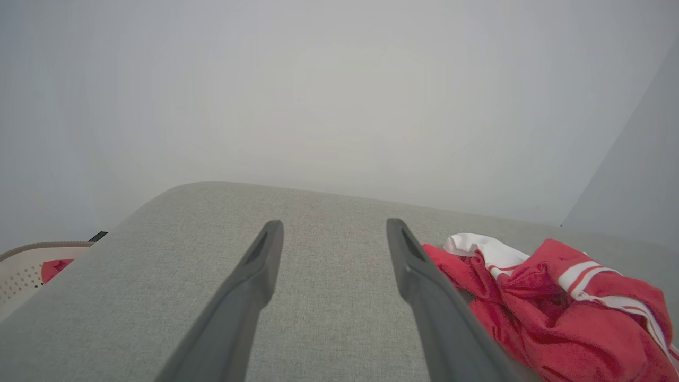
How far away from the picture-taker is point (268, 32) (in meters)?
0.478

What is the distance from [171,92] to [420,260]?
1.991 feet

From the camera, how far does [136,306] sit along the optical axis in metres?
0.241

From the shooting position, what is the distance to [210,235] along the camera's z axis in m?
0.333

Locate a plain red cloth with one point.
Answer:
(53, 268)

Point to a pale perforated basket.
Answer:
[21, 265]

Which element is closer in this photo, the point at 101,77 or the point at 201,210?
the point at 201,210

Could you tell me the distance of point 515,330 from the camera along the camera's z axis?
0.215 metres

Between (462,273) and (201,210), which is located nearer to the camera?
(462,273)

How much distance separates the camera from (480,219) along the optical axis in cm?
40.5

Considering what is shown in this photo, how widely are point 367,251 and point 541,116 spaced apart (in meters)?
0.560

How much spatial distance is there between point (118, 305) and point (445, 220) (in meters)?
0.414

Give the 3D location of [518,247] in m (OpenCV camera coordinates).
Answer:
(0.246, 0.089, 0.347)

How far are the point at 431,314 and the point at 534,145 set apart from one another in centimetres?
72.2

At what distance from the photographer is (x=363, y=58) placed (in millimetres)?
510

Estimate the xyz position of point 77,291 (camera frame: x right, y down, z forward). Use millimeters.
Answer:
(-270, 113, 252)

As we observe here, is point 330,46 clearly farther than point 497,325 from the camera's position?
Yes

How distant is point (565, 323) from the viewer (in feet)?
0.604

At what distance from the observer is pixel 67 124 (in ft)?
1.747
